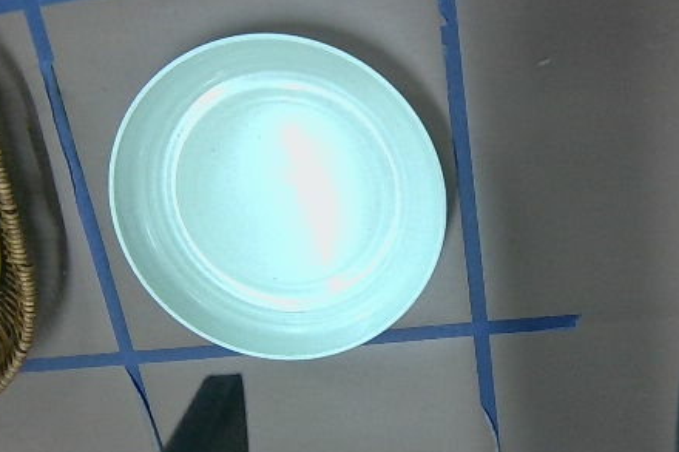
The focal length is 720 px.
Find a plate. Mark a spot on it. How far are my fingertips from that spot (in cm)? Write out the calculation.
Where the fingertips would meet: pixel (460, 389), depth ≈ 15.9 cm
Plate: pixel (278, 198), depth ≈ 43.3 cm
Ahead = object depth - fingertip depth = 43.3 - 15.9 = 27.4 cm
Right of the fingertips ≈ -9.0 cm
Down from the fingertips ≈ -4.8 cm
Total distance = √(ahead² + right² + down²) = √(27.4² + (-9.0)² + (-4.8)²) = 29.2 cm
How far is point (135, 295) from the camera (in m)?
0.470
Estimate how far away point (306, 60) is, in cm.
39.5
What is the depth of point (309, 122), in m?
0.416
